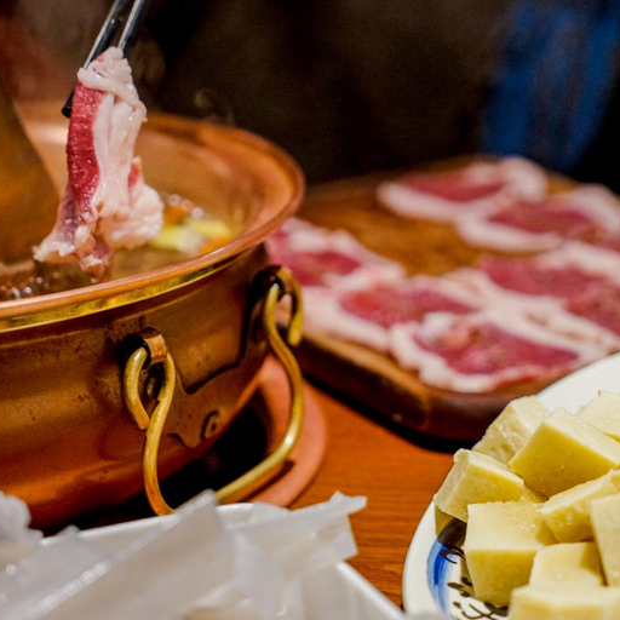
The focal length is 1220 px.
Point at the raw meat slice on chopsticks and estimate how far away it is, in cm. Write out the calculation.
Location: (102, 171)
Edge pixels: (95, 275), (114, 47)
Size in the image = sqrt((114 - 95)^2 + (275 - 47)^2) = 229 px
True size: about 8.6 cm
Distance = focal length * true size / size in the image = 1220 * 8.6 / 229 = 45.8 cm
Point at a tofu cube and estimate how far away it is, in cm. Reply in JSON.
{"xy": [581, 497], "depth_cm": 40.6}
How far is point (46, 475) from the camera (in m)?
0.44
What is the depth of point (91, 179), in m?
0.45
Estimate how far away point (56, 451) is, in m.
0.44
